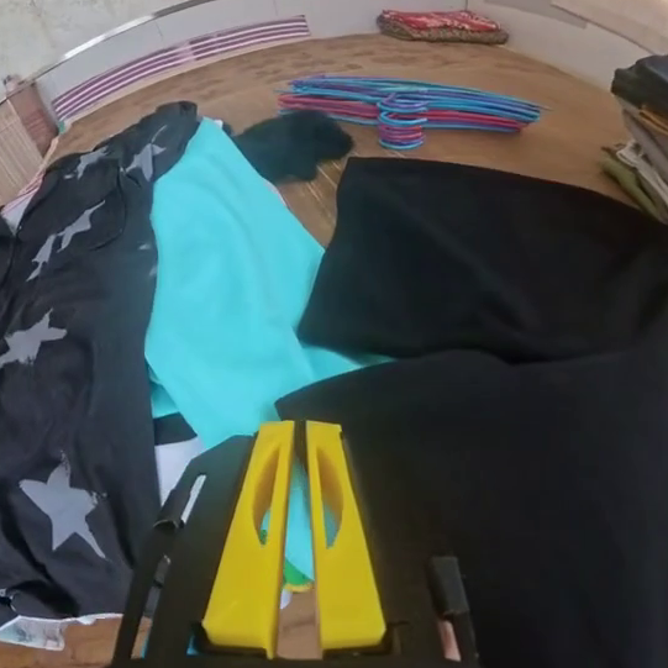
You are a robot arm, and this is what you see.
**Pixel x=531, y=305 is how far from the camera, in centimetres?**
Roughly 29.8 centimetres.

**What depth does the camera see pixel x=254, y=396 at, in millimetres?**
I'd say 204 millimetres.

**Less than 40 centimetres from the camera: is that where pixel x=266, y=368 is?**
yes

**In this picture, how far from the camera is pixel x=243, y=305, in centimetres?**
It's about 25.6 centimetres away.

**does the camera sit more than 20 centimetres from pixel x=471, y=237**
yes

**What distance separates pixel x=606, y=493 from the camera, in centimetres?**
Around 18.6 centimetres.

